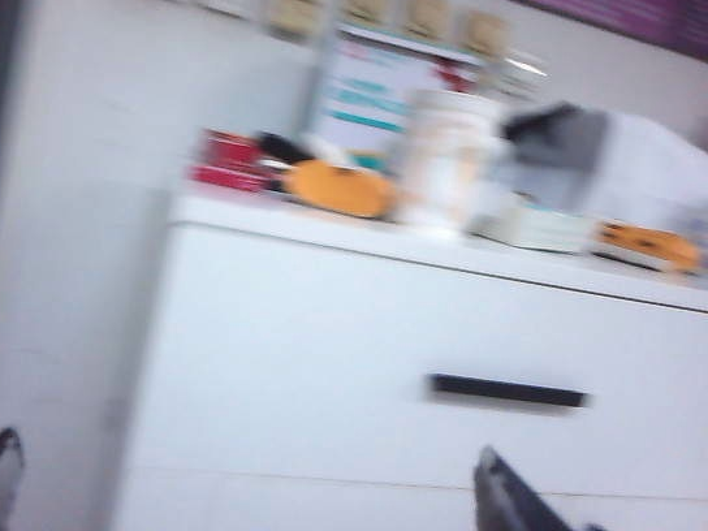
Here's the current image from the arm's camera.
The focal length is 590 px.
### fingertips to the drawer handle at pixel (508, 392) under 26 centimetres? Answer yes or no.
no

